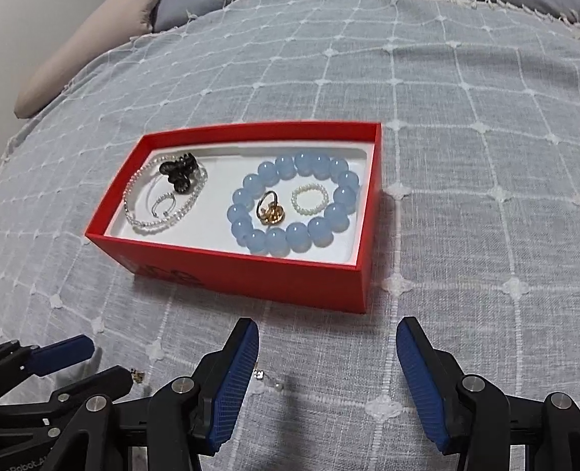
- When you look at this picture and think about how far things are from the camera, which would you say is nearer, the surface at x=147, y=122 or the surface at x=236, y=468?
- The surface at x=236, y=468
